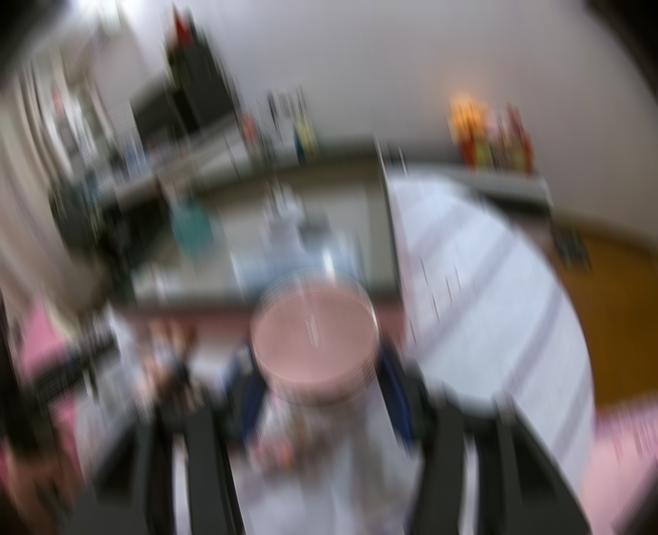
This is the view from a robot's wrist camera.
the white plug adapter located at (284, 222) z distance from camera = 206 mm
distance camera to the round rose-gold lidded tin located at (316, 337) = 88 mm
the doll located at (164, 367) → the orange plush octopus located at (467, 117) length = 1185 mm
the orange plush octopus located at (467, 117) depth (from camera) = 757 mm
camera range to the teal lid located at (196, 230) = 264 mm
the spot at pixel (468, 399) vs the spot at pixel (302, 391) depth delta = 47 mm
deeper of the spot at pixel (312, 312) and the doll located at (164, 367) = The doll located at (164, 367)
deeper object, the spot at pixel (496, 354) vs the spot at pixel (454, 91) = The spot at pixel (454, 91)
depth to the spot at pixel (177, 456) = 134 mm
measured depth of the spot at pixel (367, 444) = 125 mm
